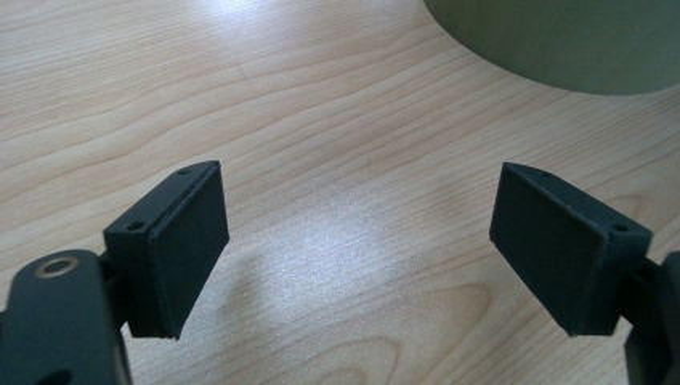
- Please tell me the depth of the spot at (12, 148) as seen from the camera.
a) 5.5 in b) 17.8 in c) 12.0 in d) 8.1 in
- a
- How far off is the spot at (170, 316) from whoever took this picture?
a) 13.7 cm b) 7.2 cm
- b
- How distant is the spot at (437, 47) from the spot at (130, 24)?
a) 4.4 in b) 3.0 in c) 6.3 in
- c
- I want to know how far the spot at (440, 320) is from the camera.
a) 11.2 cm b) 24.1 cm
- a
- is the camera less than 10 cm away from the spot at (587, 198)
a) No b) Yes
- b
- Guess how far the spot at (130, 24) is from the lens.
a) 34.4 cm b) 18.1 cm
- b
